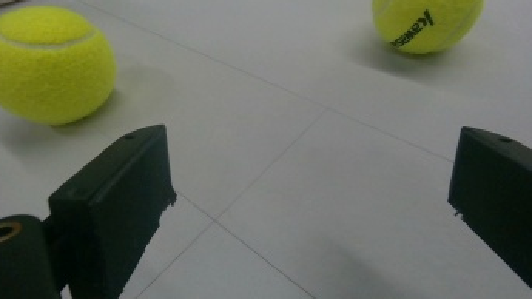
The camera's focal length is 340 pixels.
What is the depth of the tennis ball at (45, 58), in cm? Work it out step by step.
Actual size ≈ 6.3 cm
Edge pixels: (45, 6), (45, 124)
Size in pixels = 124 − 6 = 118 px
Depth = focal length × actual size ÷ size in pixels = 340 × 6.3 ÷ 118 = 18.2 cm
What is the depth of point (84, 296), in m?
0.065
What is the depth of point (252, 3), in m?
0.312
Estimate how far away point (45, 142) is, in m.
0.197
